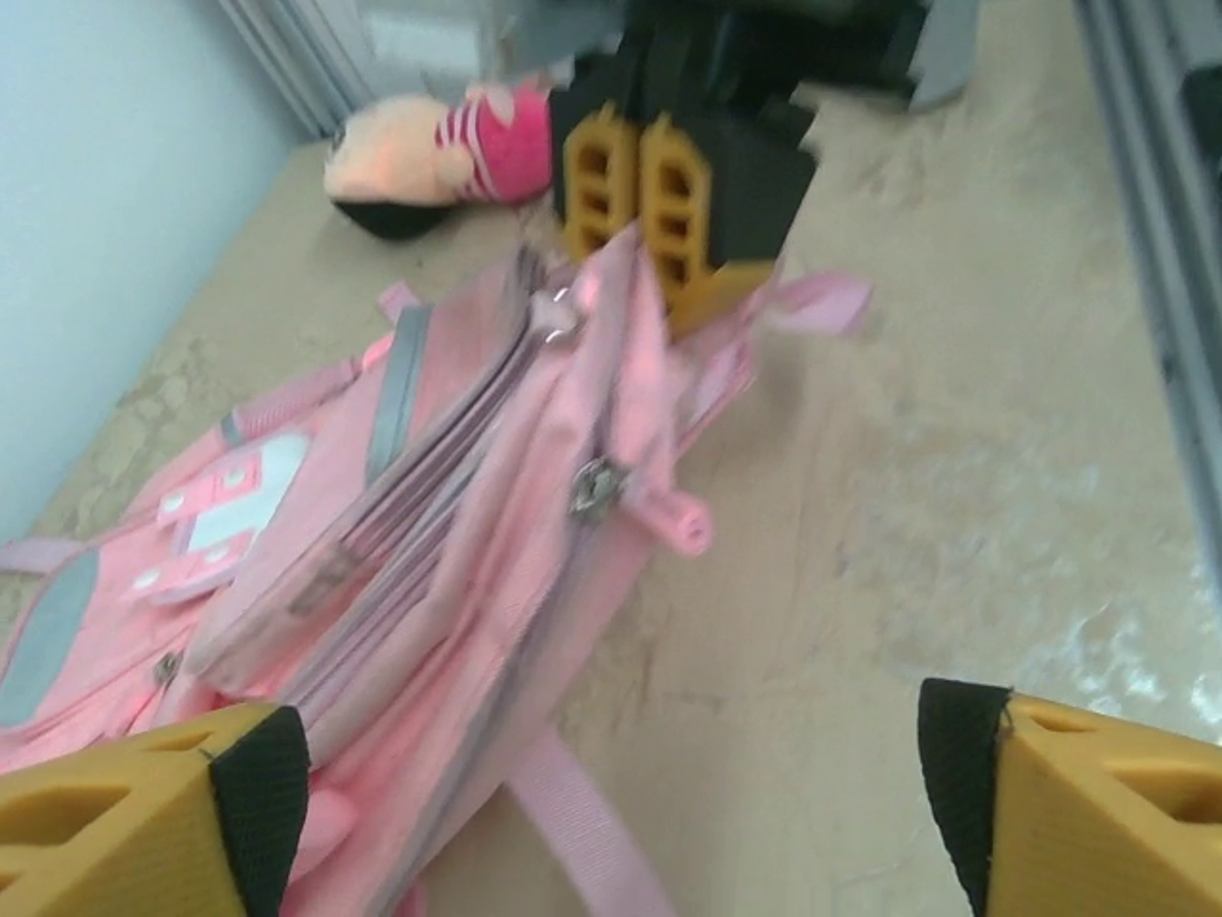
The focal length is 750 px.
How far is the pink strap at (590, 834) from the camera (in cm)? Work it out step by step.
Actual size ≈ 3.0 cm
Edges: (556, 858), (620, 815)
Size in pixels = √((620 - 556)² + (858 - 815)²) = 77 px
Distance from the camera = focal length × actual size / size in pixels = 750 × 3.0 / 77 = 29.2 cm
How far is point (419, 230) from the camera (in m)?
0.582
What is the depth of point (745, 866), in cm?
26.8
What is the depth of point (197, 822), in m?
0.071
